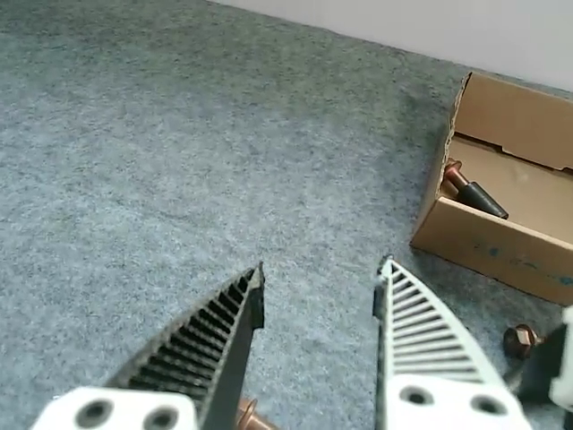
pixel (103, 38) distance from lens: 397 millimeters.
estimated depth of pixel (162, 116): 338 millimeters.
depth at pixel (462, 304): 258 millimeters.
farther-by pixel (301, 131) vs pixel (325, 313): 100 millimeters.
